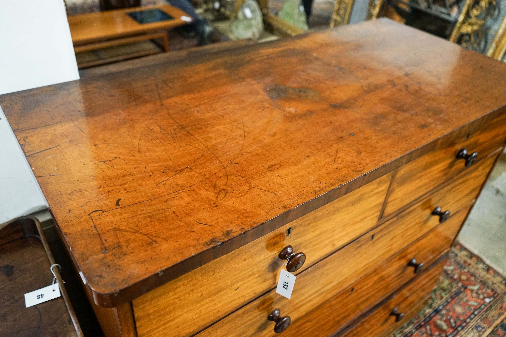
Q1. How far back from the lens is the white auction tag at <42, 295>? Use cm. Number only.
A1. 75.6

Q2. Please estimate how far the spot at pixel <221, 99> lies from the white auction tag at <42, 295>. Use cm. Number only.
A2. 37.5

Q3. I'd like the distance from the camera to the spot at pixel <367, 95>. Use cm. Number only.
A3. 80.3

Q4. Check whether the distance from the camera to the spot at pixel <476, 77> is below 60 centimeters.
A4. no

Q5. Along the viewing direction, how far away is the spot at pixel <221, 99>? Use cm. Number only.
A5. 76.4

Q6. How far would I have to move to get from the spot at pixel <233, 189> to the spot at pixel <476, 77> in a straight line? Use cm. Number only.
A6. 49.6

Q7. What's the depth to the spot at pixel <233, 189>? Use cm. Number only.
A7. 62.0

